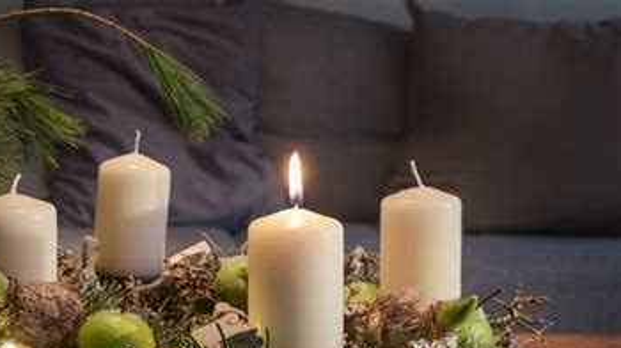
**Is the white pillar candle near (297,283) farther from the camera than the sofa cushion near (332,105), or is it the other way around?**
The sofa cushion, I'd say.

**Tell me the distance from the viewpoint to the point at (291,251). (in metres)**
The point at (291,251) sits about 1.40 m away.

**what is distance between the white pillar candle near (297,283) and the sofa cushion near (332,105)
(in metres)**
~1.99 m

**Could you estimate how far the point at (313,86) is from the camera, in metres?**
3.36 m from the camera.

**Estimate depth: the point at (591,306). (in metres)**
Somewhere near 3.01 m.

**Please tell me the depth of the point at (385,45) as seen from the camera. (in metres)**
Looks like 3.40 m.

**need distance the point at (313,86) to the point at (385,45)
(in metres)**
Roughly 0.14 m in a straight line.

